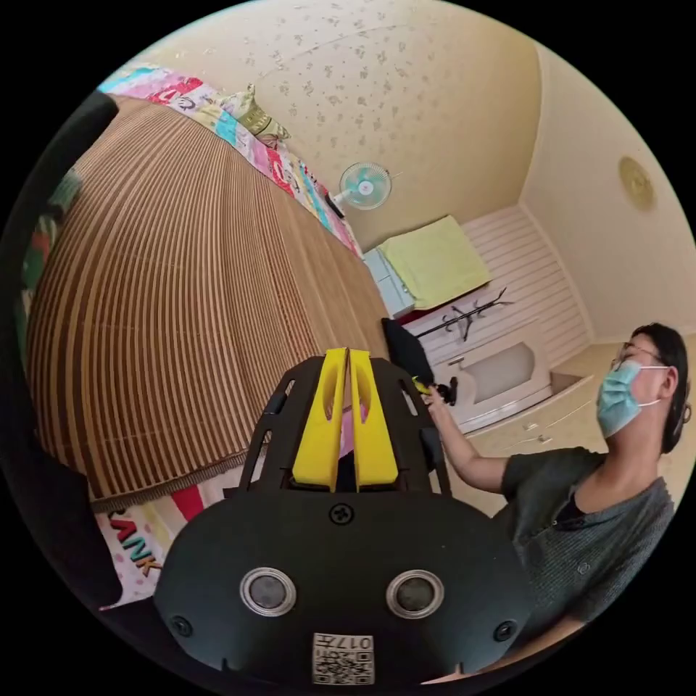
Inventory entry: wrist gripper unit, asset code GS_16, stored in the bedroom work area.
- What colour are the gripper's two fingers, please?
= The gripper's two fingers are yellow.
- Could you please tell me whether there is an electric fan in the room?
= Yes, there is.
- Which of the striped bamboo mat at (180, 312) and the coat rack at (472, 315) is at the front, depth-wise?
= striped bamboo mat
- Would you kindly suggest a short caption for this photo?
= A gripper over a striped mat in a bedroom
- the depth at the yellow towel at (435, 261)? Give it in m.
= 1.99
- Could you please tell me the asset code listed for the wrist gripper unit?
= GS_16
